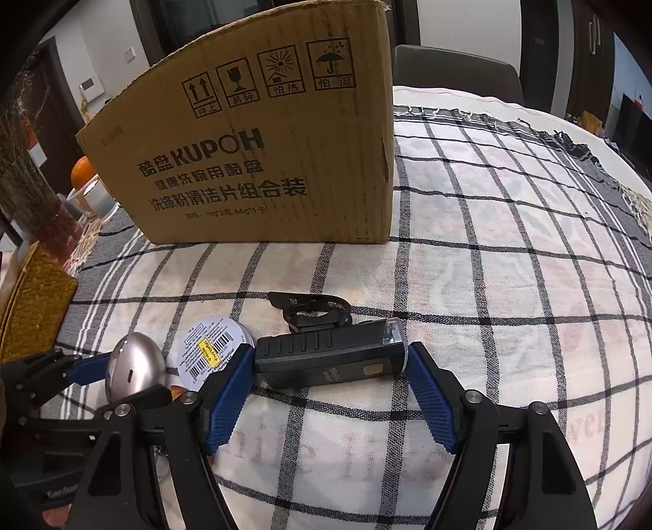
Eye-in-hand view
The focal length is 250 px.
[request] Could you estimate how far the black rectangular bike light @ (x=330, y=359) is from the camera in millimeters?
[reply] 106 millimeters.
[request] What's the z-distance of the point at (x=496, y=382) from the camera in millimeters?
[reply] 106 millimeters.
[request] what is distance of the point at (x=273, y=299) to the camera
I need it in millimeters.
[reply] 156 millimeters.
